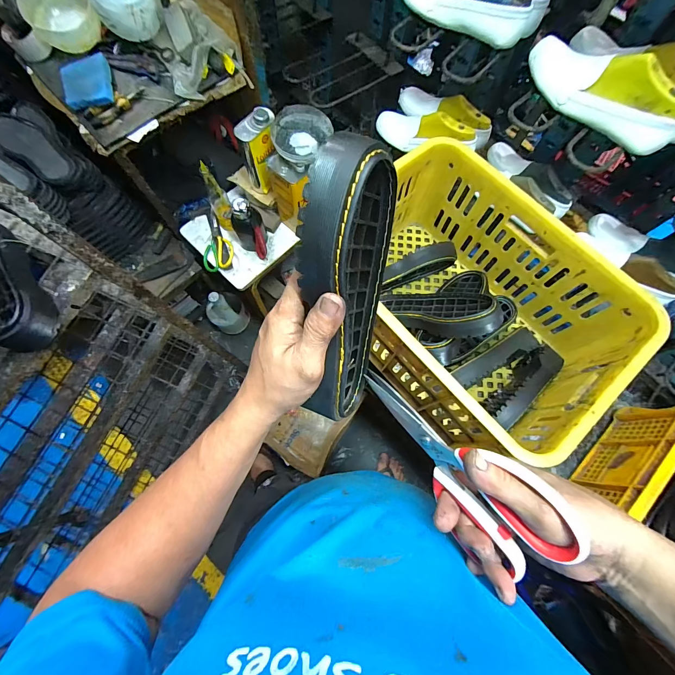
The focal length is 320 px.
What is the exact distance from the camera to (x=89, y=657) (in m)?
0.22

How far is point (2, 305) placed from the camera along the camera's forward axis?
0.41 m

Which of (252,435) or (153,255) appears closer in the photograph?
(252,435)

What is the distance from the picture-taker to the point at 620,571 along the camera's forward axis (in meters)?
0.24

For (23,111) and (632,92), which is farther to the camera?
(23,111)

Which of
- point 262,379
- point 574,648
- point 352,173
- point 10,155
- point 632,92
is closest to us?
point 352,173

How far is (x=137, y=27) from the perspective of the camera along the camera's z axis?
0.73 metres

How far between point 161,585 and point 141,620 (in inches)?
0.99

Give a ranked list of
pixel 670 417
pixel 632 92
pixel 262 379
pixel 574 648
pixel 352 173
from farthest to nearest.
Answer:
1. pixel 574 648
2. pixel 670 417
3. pixel 632 92
4. pixel 262 379
5. pixel 352 173

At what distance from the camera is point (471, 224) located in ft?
2.25

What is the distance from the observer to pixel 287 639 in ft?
0.64

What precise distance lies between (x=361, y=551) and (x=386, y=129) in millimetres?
927

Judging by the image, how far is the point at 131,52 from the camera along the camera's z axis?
32.11 inches

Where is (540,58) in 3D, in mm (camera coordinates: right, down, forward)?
(346, -476, 545)

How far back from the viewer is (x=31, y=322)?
1.332 ft

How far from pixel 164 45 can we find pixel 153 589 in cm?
110.3

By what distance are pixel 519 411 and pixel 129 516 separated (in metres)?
0.58

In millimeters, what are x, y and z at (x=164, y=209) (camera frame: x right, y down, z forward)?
(-534, -396, 988)

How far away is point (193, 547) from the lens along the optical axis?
11.89 inches

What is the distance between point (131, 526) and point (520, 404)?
57.8 centimetres

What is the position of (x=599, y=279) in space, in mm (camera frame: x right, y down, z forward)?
(451, -100, 550)

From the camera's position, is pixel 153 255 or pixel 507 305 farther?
pixel 153 255

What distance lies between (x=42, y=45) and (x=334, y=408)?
1127 millimetres
